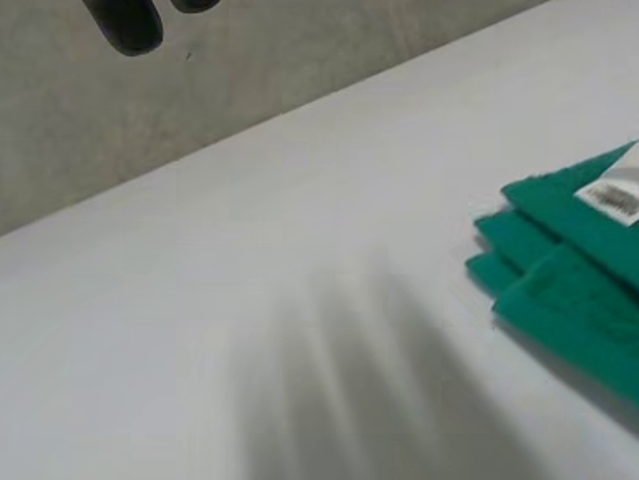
Distance of pixel <279, 336> from the lens in cm? No need to be exact. Return JSON.
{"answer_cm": 34}
What's the length of the vector from pixel <307, 82> to pixel <82, 359> in cm? No need to be exact. Return JSON.
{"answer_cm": 41}
I need to know which is nearer the camera, pixel <82, 359> or pixel <307, 82>. Return JSON.
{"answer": "pixel <82, 359>"}
Quick one: depth of pixel <80, 32> in cm? No need to be exact. Return JSON.
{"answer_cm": 66}
